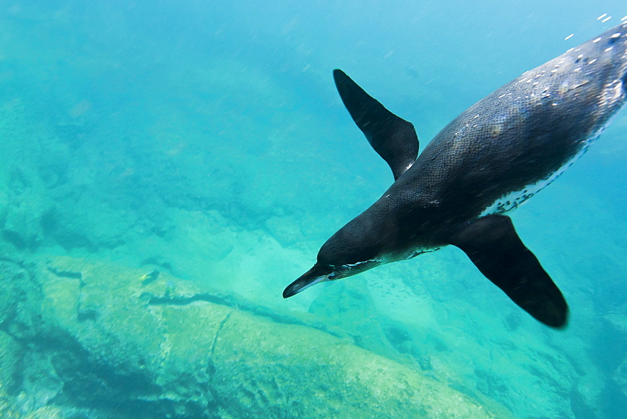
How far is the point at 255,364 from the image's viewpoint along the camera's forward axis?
28.4 feet

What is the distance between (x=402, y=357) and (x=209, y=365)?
758 cm

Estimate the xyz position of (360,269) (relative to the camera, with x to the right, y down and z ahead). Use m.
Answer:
(0.28, 0.35, 1.86)

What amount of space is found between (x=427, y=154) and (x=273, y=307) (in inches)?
465

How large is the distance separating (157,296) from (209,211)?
40.5 ft

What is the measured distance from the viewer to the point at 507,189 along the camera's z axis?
1.60m

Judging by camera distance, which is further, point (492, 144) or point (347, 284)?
point (347, 284)

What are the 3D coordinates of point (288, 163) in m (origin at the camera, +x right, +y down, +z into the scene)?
(-2.38, -4.45, 30.60)

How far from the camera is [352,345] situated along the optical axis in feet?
30.0

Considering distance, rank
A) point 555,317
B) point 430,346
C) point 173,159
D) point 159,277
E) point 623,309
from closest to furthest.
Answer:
point 555,317, point 159,277, point 430,346, point 623,309, point 173,159

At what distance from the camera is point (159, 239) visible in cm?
1965

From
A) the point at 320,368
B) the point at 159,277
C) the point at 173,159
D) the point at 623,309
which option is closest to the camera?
the point at 320,368

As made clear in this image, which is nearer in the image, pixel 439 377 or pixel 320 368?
pixel 320 368

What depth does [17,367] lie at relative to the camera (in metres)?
9.81

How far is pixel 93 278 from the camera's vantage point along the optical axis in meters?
11.4

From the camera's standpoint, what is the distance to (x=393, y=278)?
20.9 meters

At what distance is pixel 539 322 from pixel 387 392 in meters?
6.82

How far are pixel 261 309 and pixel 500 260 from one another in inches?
443

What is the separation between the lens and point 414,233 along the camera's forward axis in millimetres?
1714

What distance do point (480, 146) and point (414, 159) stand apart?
2.43 feet

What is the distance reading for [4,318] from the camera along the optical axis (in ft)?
34.5

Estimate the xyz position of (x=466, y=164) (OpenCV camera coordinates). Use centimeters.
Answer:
(76, -22, 155)

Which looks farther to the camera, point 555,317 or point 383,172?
point 383,172
